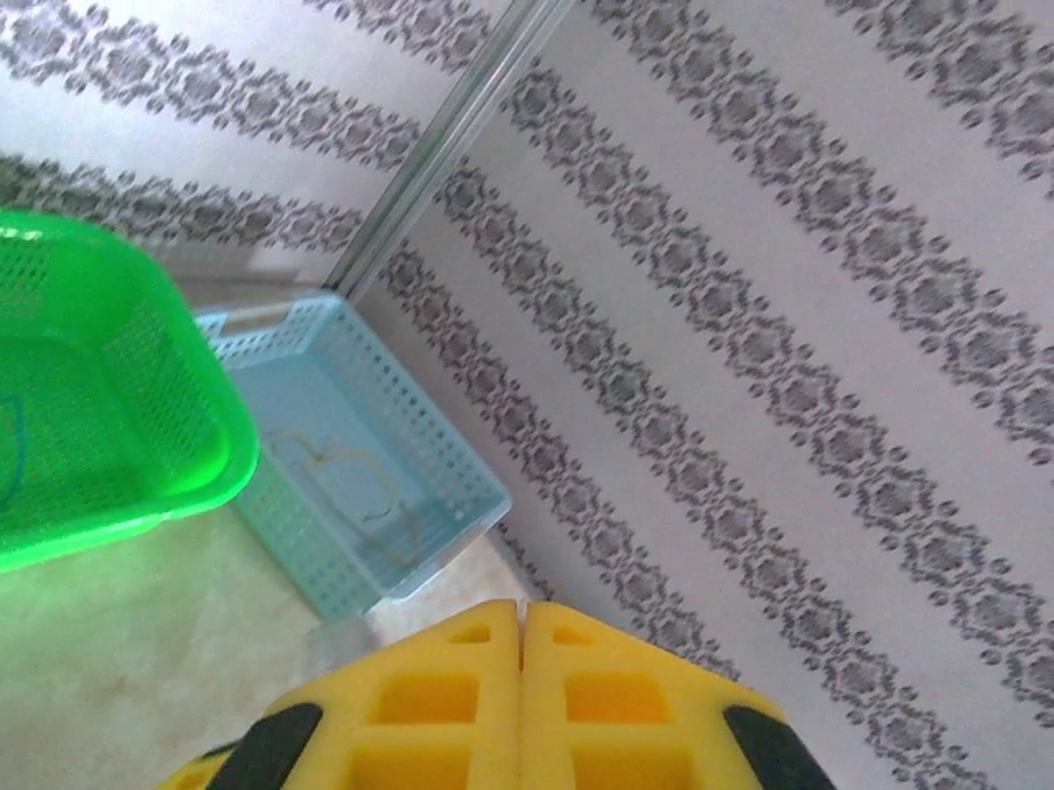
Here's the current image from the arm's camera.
Operator: How much is the width of the light blue basket at (368, 492), in cm? Leave out the unit.
Robot: 29.0
Operator: Which is the more faraway one, the green basket at (129, 435) or the light blue basket at (368, 492)?
Robot: light blue basket
